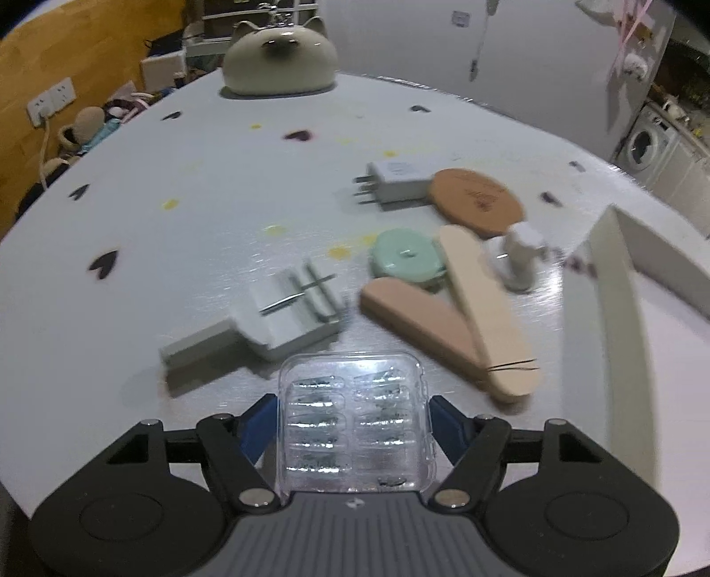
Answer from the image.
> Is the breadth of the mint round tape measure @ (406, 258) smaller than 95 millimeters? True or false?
True
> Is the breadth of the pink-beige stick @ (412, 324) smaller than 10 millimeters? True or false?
False
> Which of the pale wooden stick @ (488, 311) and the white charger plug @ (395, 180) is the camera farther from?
The white charger plug
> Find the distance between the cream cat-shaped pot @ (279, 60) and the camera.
13.3 inches
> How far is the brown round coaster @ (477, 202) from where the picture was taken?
10.5 inches
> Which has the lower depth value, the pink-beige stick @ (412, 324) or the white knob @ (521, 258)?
The pink-beige stick
